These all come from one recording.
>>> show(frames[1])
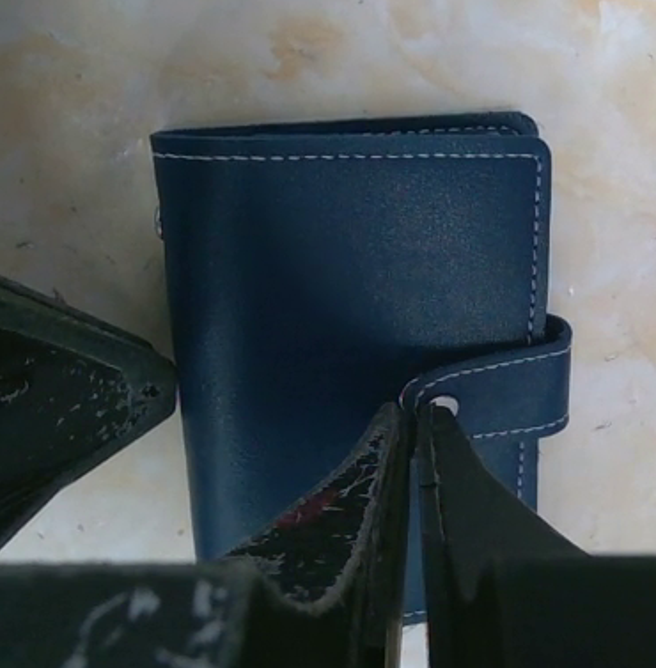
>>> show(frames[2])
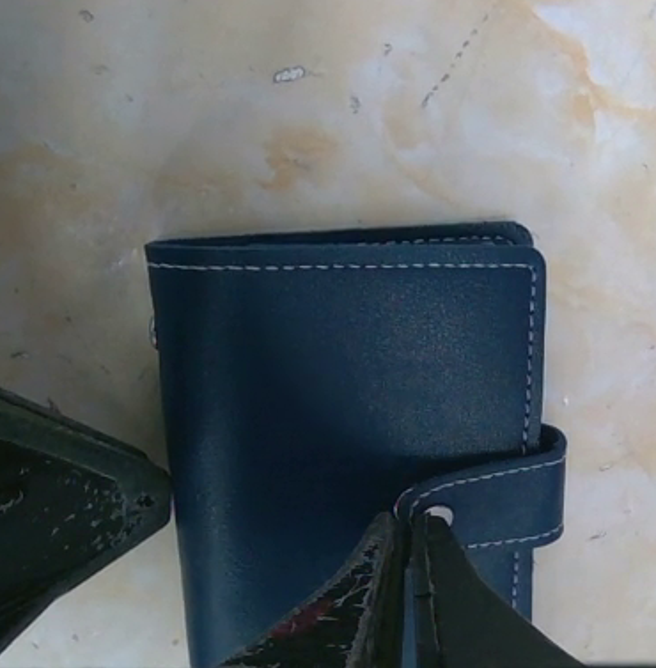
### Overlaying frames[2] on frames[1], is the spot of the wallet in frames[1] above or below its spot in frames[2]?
Above.

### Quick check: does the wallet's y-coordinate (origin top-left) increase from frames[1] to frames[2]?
Yes.

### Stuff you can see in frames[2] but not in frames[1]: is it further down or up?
Up.

